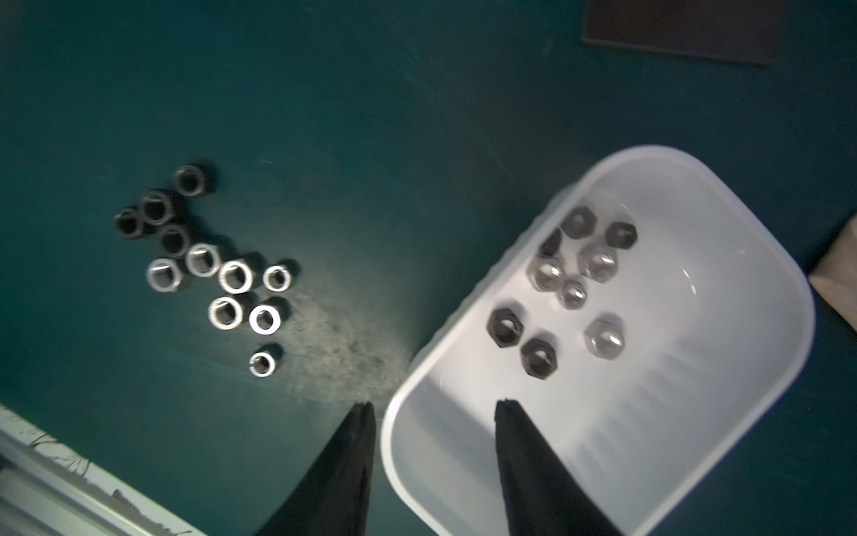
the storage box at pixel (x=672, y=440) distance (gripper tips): 20.3 cm
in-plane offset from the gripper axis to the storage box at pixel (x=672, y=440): 16.0 cm to the right / 10.3 cm down
